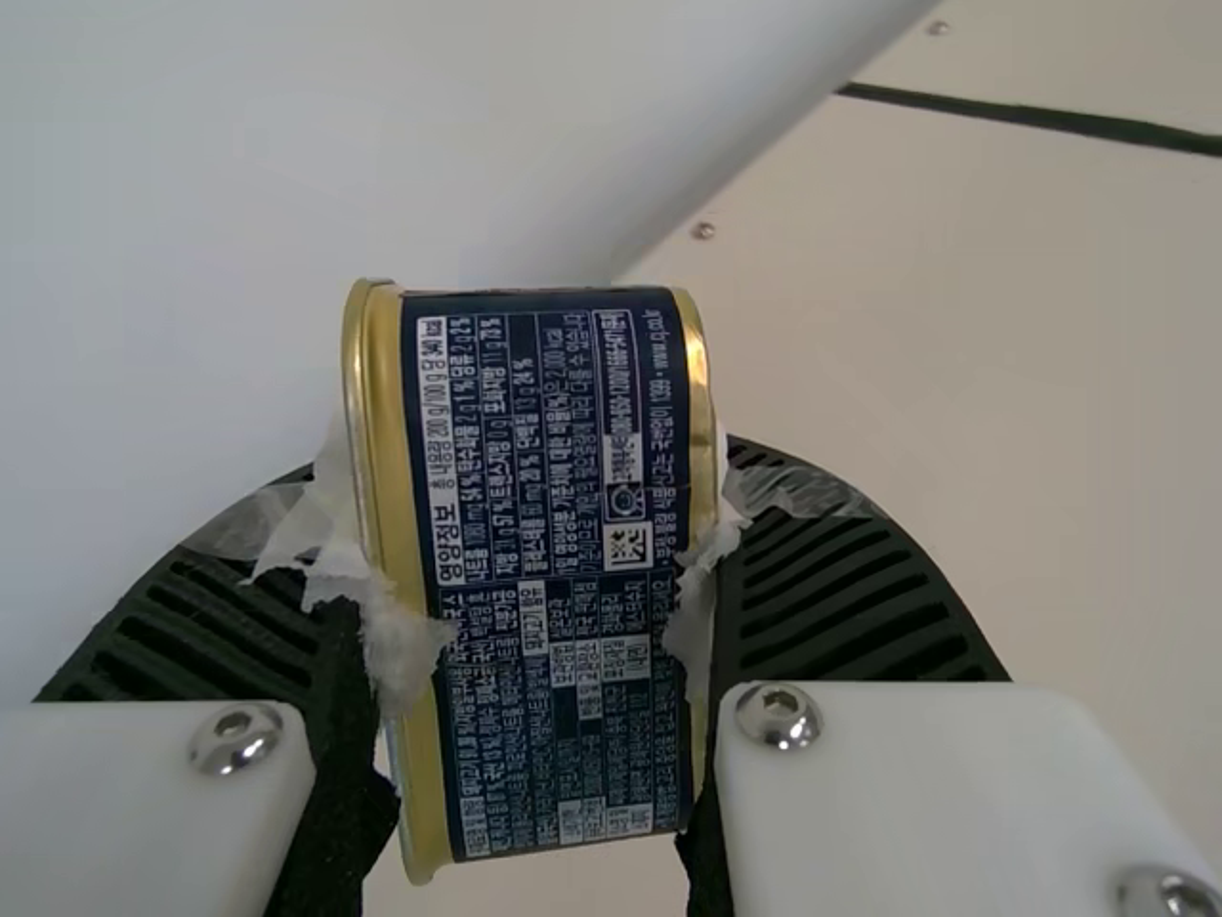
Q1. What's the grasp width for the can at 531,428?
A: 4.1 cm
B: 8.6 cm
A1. A

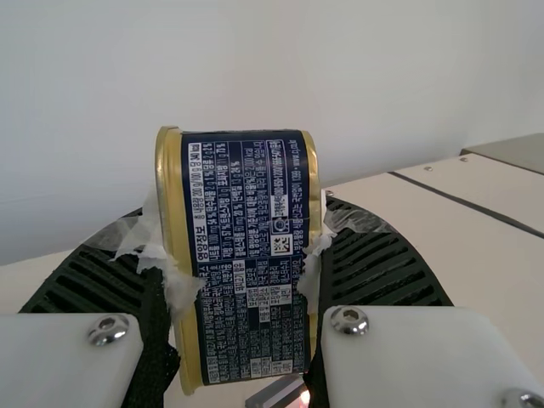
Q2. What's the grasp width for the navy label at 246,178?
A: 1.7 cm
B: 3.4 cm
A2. B

